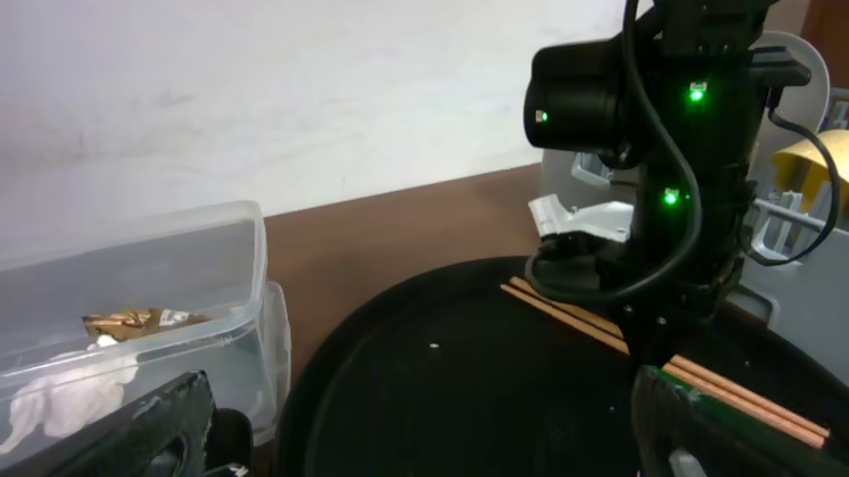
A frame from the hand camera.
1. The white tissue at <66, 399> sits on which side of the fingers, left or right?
It's left for the white tissue at <66, 399>.
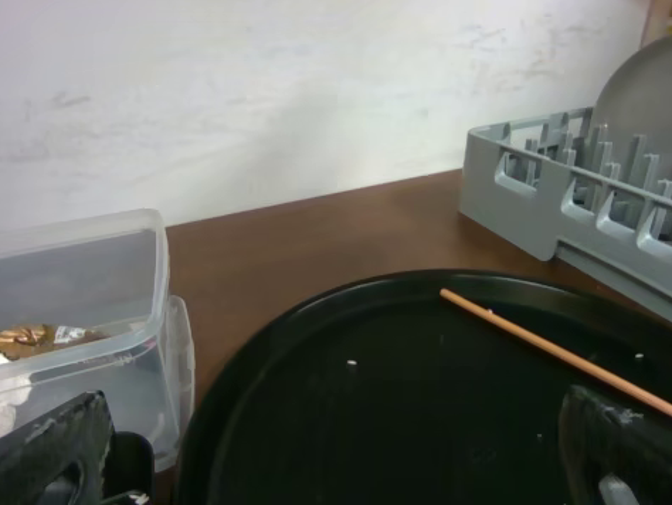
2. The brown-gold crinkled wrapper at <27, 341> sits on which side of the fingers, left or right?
It's left for the brown-gold crinkled wrapper at <27, 341>.
